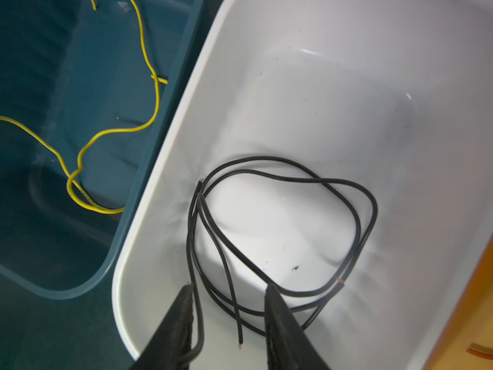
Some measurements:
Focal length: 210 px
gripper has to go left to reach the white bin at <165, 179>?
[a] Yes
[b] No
a
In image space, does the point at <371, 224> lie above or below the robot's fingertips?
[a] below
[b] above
b
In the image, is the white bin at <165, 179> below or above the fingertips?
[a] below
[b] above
b
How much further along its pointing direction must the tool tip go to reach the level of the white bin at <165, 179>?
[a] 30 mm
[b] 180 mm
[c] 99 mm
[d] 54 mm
d
